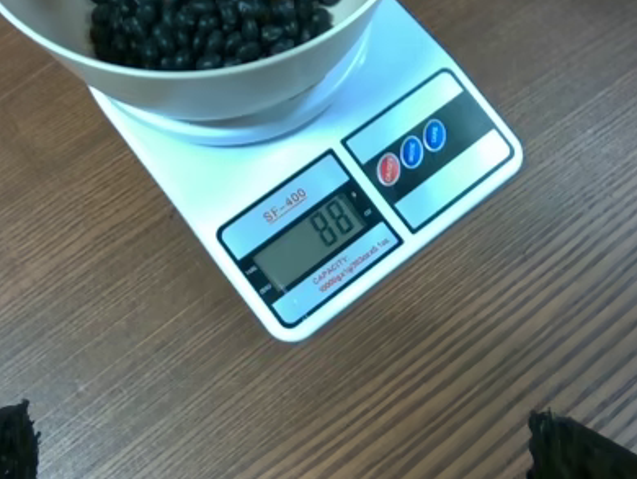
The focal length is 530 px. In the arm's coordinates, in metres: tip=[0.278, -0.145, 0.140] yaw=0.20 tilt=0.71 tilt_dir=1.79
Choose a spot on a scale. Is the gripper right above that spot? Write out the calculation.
Scale: at (458, 161)
Where the gripper would land: (297, 410)
Gap right in the image ~ 0.076 m
Gap up in the image ~ 0.115 m
Image right, in the arm's axes = (cos(yaw), sin(yaw)) = (cos(0.20), sin(0.20)) = (0.980, 0.199)
Image up, in the arm's axes = (-sin(yaw), cos(yaw)) = (-0.199, 0.980)
Move = gap right * image right + gap up * image up = 0.076 * (0.980, 0.199) + 0.115 * (-0.199, 0.980) = (0.052, 0.128) m
Goal = tip + move = (0.278, -0.145) + (0.052, 0.128) = (0.330, -0.017) m
Distance to move = sqrt(0.052**2 + 0.128**2) = 0.138 m
Lined up (within 0.02 m)? 0.138 >= 0.02, so no
